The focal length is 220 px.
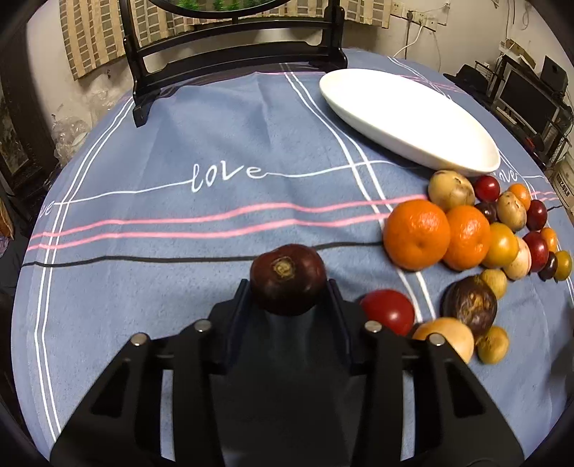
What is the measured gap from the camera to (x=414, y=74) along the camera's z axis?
348mm

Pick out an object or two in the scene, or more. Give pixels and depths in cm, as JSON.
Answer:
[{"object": "dark purple round fruit", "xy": [287, 278], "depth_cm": 9.9}, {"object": "black wooden stand", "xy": [233, 54], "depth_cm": 27.3}, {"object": "small red fruit", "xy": [387, 310], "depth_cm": 9.4}, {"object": "white oval plate", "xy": [405, 115], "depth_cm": 24.1}]

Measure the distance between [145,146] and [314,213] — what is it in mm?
208

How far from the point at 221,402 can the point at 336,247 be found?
0.376 ft

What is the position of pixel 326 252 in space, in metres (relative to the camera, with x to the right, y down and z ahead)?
(0.025, 0.015, 0.135)

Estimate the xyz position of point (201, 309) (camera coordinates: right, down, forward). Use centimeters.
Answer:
(-4.9, 4.7, 11.4)

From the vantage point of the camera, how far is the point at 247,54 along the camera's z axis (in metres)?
0.28

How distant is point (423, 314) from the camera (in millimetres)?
113

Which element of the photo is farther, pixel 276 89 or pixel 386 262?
pixel 276 89

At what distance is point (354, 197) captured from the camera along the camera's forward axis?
16.2 cm

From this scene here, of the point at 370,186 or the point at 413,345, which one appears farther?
the point at 370,186

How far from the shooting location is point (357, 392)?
0.09 meters

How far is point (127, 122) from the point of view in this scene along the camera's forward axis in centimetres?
24.4

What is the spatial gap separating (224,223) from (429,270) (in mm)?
147

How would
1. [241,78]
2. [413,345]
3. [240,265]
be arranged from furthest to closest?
[241,78], [240,265], [413,345]

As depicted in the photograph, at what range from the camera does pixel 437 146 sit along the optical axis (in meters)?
0.20

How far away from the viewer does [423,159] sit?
15.6cm
